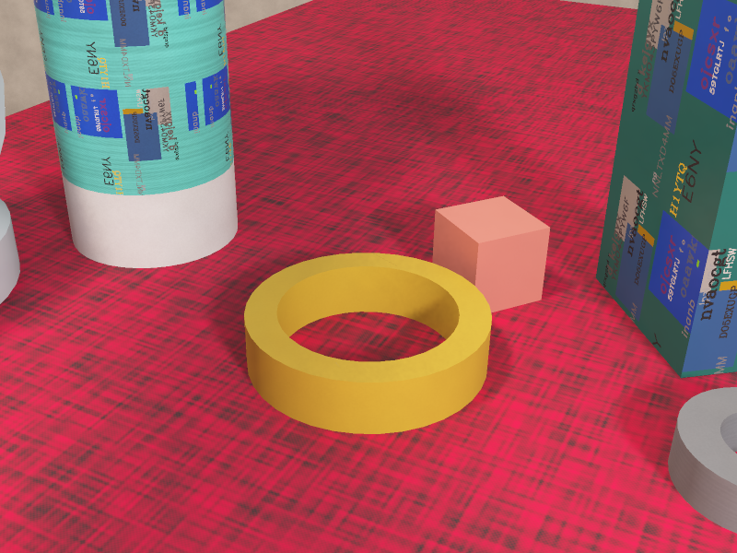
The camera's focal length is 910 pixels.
Prompt: How far do you reckon the cube at [494, 250] is from point [527, 62], in centimetres?
Response: 43.0

Prompt: Say the depth of point [625, 29]. Give it in centimetres.
Response: 89.8

Prompt: Point [461, 335] to point [320, 398], how far, in centimetres?
Response: 6.3

Prompt: How far is point [625, 29] located from point [391, 534], in centimetres?
Response: 72.7

Prompt: Please tell me whether the cube at [494, 250] or point [377, 241] is farther from the camera.
Response: point [377, 241]

Prompt: When you look at this picture and think about how far things are from the camera, which would you say is nearer, point [527, 62] or point [391, 534]?
Response: point [391, 534]

